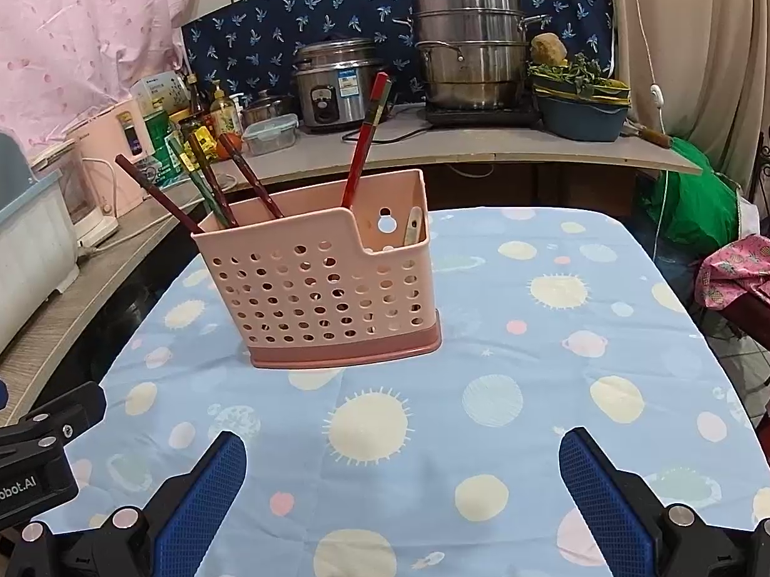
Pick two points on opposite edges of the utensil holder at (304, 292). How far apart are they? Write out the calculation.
True size ≈ 15.9 cm
Edges: (305, 187), (332, 366)
Size in the image = sqrt((332 - 305)^2 + (366 - 187)^2) = 181 px
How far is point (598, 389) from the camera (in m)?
0.281
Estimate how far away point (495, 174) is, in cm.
80.0
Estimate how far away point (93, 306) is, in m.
0.393
